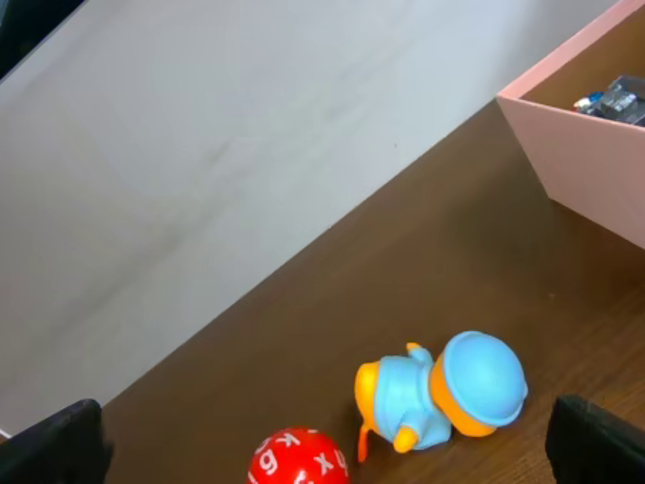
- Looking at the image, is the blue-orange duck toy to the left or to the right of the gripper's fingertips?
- right
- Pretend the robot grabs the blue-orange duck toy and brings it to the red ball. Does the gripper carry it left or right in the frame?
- left
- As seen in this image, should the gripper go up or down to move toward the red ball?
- down
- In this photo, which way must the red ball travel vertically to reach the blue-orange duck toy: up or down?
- up
